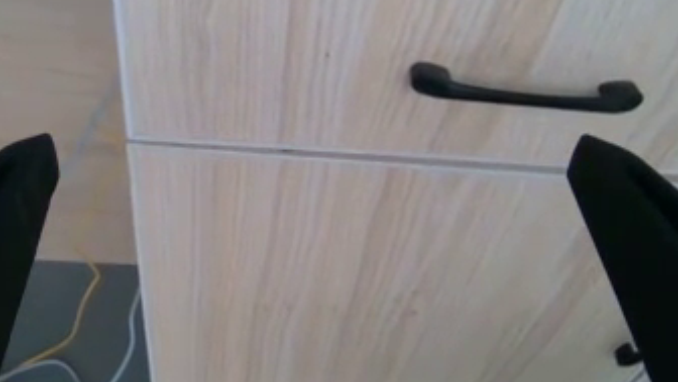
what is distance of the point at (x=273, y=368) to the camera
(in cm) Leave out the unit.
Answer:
59.7
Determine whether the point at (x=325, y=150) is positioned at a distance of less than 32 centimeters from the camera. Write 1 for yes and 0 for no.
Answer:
0
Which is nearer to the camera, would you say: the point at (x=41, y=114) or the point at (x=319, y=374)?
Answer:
point at (x=319, y=374)
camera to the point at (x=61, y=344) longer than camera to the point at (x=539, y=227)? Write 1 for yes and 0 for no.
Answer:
1
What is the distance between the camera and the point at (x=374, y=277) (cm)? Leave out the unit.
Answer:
49.8
